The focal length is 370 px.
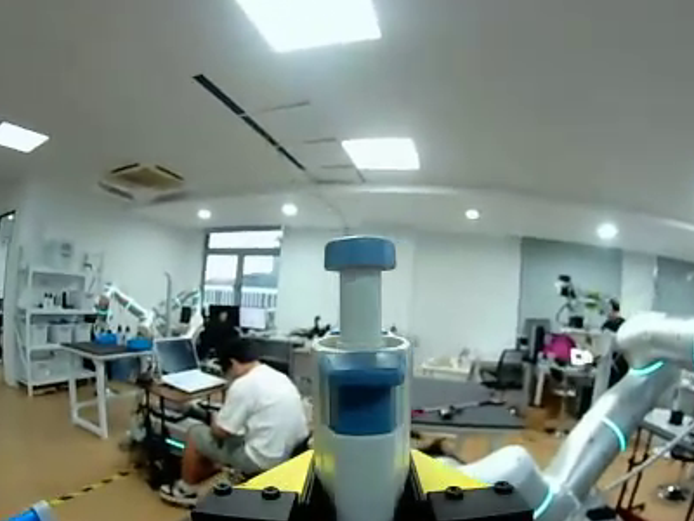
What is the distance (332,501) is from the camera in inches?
3.14

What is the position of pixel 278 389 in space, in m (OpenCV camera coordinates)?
(-0.351, 0.645, 1.757)

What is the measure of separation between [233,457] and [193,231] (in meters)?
5.079

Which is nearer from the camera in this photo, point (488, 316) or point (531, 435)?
point (531, 435)

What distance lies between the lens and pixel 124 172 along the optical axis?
3.585 m

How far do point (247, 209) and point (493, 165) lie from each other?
3.161 m

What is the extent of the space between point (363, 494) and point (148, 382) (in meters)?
2.194

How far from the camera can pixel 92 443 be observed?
2.196 m

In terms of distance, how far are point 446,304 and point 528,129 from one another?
3.091 meters

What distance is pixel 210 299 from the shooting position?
5642 mm

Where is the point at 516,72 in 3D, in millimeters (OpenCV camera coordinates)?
(952, -1138, 1791)

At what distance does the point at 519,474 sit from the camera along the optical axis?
405 mm

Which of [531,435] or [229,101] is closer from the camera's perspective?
[229,101]

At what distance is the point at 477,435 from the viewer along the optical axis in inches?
60.27

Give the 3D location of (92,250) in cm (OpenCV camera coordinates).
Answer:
(-343.2, -26.6, 414.8)

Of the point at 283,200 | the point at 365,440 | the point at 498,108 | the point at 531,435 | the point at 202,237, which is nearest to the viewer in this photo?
the point at 365,440

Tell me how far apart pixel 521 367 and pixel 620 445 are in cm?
444.4

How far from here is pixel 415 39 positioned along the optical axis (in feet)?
5.553

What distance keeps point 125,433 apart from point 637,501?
429.4cm

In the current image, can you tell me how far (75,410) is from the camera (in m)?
2.490

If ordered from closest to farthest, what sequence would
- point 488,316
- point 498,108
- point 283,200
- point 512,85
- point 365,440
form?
point 365,440 < point 512,85 < point 498,108 < point 283,200 < point 488,316

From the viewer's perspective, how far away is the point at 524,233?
4.794m
